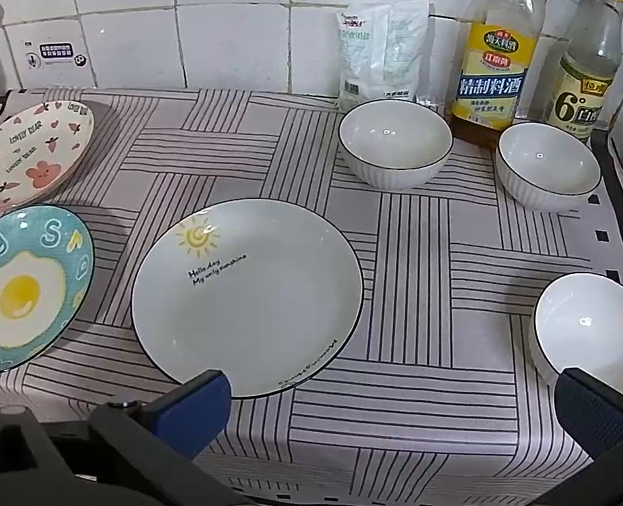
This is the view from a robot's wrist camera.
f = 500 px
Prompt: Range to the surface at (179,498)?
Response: 6.2 cm

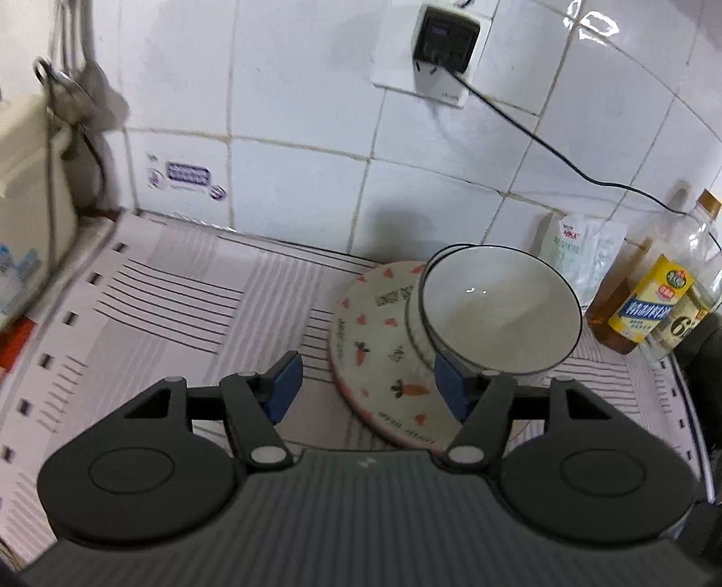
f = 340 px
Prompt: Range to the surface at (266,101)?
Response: 26.2 cm

